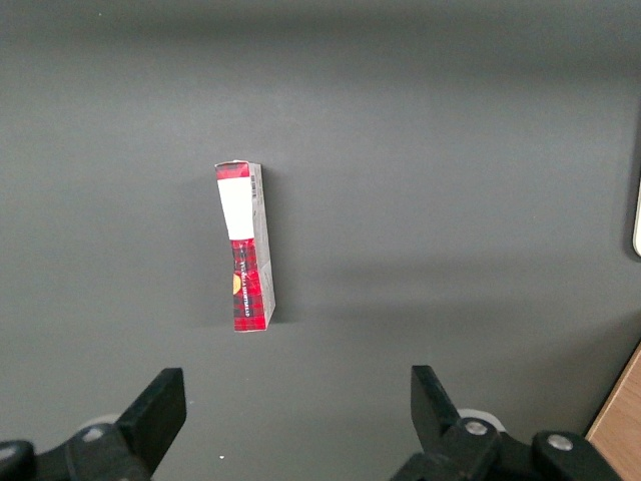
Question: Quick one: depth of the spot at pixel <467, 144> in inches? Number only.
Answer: 19.9

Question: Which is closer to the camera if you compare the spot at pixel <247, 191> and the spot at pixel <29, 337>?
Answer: spot at pixel <247, 191>

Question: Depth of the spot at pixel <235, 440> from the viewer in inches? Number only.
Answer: 23.5

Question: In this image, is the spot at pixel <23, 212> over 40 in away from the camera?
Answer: No.

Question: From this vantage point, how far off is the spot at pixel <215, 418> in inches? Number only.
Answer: 23.1

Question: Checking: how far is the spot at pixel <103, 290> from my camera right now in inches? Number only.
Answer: 21.3

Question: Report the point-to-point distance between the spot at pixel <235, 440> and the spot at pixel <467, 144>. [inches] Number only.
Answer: 21.5

